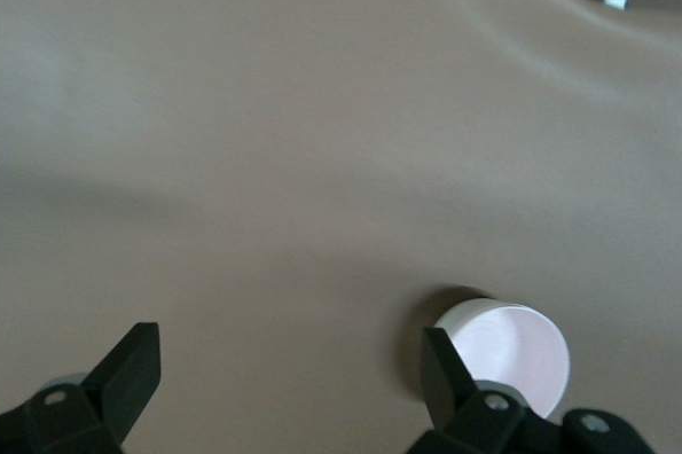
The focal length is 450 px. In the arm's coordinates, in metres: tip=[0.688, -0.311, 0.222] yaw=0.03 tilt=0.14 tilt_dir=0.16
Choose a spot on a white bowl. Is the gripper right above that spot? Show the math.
White bowl: at (507, 344)
Going straight down, the gripper lands at: (271, 241)
Gap right in the picture ≈ 0.200 m
Gap up in the picture ≈ -0.097 m
Picture right, in the arm's axes = (cos(yaw), sin(yaw)) = (cos(0.03), sin(0.03)) = (1.000, 0.030)
Picture up, in the arm's axes = (-sin(yaw), cos(yaw)) = (-0.030, 1.000)
Move = gap right * picture right + gap up * picture up = 0.200 * (1.000, 0.030) + (-0.097) * (-0.030, 1.000) = (0.203, -0.091) m
New position = tip + move = (0.688, -0.311) + (0.203, -0.091) = (0.891, -0.402) m
Distance to move = sqrt(0.203^2 + (-0.091)^2) = 0.222 m
Lined up (within 0.02 m)? 0.222 >= 0.02, so no
